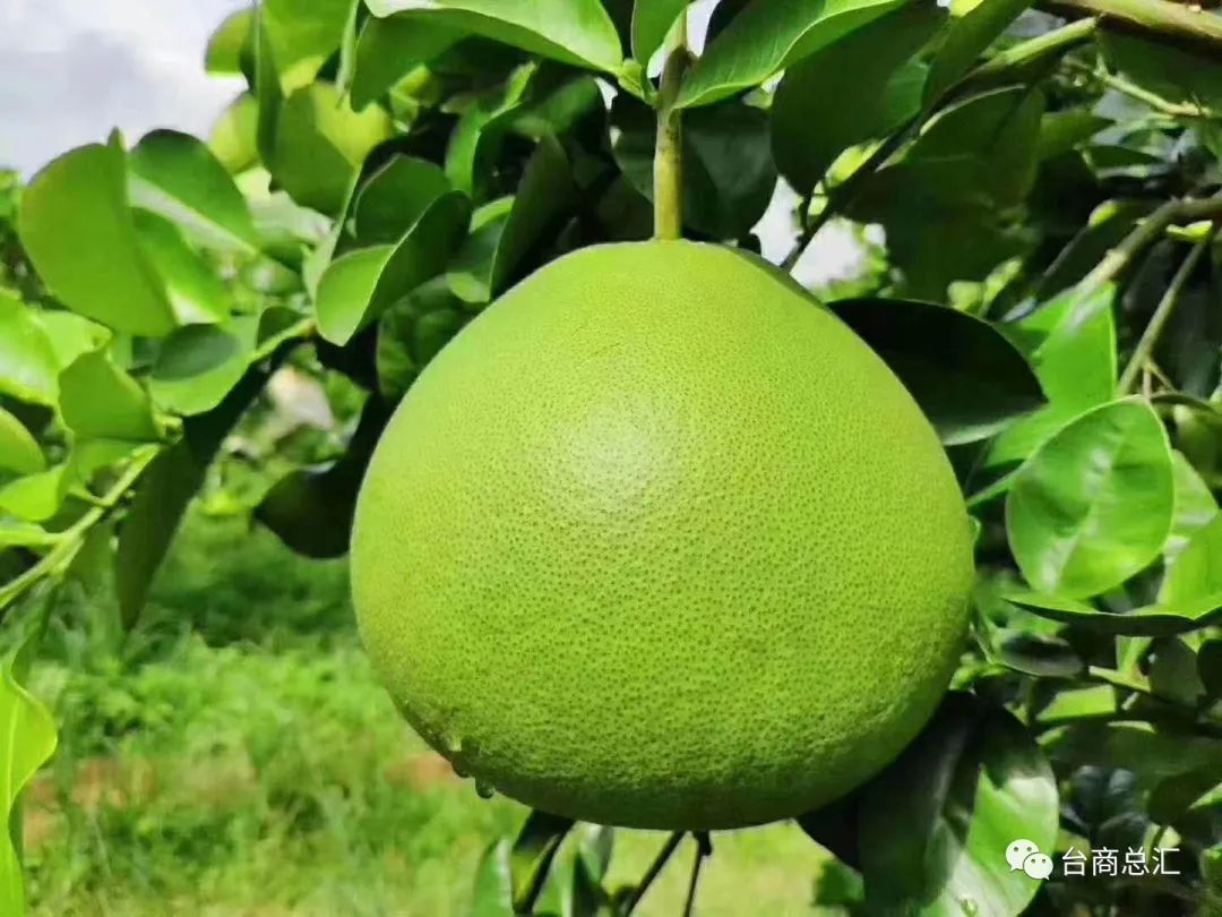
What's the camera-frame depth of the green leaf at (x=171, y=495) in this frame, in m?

0.619 m.

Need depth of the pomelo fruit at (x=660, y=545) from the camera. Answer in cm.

46.5 cm.

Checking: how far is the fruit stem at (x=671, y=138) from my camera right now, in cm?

51.9 cm.

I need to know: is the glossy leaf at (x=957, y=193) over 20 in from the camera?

Yes.

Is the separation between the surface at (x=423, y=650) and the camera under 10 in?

No.

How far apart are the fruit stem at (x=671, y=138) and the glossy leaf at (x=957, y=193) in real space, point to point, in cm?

13.8 cm.

